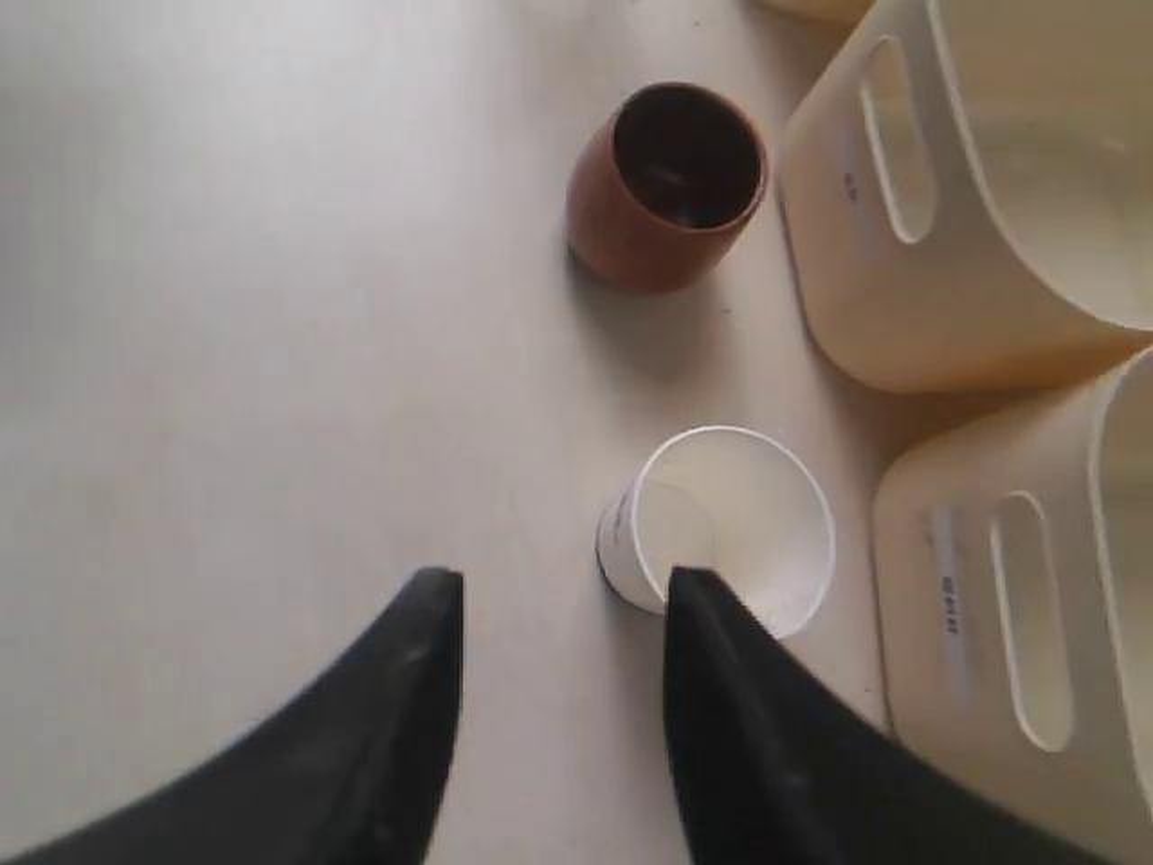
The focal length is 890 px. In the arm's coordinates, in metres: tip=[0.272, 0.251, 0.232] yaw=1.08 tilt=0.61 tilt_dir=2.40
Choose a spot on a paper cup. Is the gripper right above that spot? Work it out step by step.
Paper cup: at (728, 530)
Where the gripper would land: (452, 608)
Error right in the image ≈ 0.110 m
Error up in the image ≈ 0.033 m
Image right, in the arm's axes = (cos(yaw), sin(yaw)) = (cos(1.08), sin(1.08)) = (0.471, 0.882)
Image up, in the arm's axes = (-sin(yaw), cos(yaw)) = (-0.882, 0.471)
Move = error right × image right + error up × image up = 0.110 × (0.471, 0.882) + 0.033 × (-0.882, 0.471) = (0.023, 0.113) m
Target = tip + move = (0.272, 0.251) + (0.023, 0.113) = (0.295, 0.364) m
Length of the move = √(0.023² + 0.113²) = 0.115 m
Lined up (within 0.02 m)? 0.115 ≥ 0.02, so no
